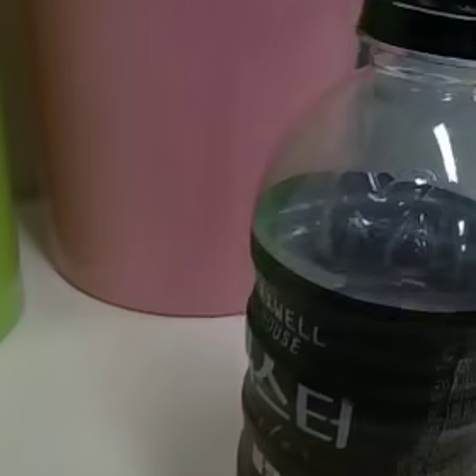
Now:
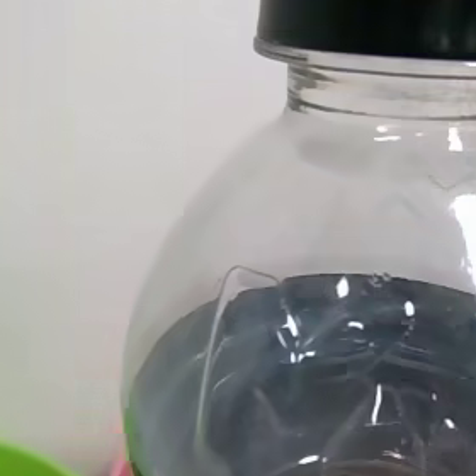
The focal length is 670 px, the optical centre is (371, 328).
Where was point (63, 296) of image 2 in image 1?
out of view
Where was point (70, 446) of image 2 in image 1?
out of view
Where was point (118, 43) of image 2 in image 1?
out of view
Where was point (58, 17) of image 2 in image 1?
out of view
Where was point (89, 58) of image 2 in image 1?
out of view
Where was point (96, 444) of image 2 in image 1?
out of view
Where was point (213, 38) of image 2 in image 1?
out of view
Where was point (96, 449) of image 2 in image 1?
out of view
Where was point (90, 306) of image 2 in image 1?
out of view
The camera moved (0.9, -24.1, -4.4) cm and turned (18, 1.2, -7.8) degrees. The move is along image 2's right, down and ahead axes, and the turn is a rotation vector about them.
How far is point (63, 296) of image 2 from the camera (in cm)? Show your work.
In image 1: out of view, so can't triangulate
Depth ≈ 35.3 cm
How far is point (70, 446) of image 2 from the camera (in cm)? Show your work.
In image 1: out of view, so can't triangulate
Depth ≈ 38.8 cm
